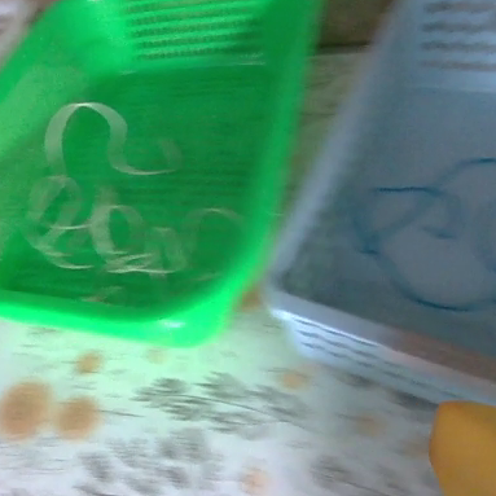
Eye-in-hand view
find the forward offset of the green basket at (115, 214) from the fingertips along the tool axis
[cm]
32.6 centimetres

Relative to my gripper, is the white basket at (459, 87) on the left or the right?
right

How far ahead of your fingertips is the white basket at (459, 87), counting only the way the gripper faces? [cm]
34.7 centimetres

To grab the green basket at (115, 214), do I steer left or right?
left

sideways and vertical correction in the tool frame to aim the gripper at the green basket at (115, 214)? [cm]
left: 4.7 centimetres, down: 8.9 centimetres

